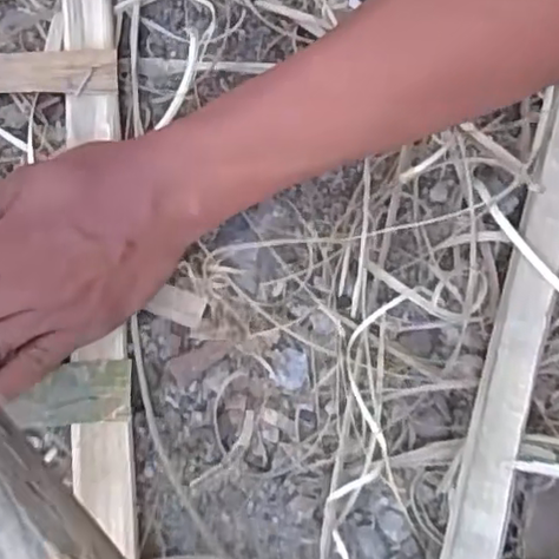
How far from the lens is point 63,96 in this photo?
1.253 feet

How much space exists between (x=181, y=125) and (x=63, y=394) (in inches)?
5.50

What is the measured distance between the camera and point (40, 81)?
368 millimetres

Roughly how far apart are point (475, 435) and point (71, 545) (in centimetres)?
18.9

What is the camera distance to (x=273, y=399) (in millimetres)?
380

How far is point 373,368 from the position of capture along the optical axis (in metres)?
0.38

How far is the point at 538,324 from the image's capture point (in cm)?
37.8

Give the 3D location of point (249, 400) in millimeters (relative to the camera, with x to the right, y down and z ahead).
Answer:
(-17, 58, 381)

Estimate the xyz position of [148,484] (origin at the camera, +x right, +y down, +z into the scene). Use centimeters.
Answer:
(-6.6, 9.7, 37.2)

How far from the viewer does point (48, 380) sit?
353mm

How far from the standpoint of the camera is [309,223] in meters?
0.40

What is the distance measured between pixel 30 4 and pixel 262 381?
0.798 ft

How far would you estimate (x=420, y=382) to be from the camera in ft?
1.29

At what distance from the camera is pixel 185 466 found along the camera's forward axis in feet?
1.23

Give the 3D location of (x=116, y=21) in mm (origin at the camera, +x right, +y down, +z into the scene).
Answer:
(-93, -147, 395)
